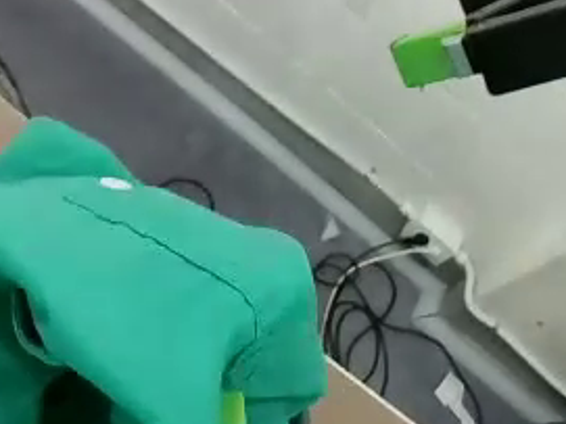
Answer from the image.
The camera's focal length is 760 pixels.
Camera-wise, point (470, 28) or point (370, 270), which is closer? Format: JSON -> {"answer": "point (470, 28)"}
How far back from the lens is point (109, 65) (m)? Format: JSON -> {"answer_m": 1.69}
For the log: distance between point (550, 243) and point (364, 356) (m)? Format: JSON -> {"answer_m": 0.48}
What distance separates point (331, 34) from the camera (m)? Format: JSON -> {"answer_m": 1.56}
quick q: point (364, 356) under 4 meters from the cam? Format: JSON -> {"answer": true}
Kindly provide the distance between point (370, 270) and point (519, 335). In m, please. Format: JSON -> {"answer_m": 0.40}
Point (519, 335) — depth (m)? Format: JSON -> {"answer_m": 1.76}
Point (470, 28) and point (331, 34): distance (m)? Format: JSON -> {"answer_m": 1.32}
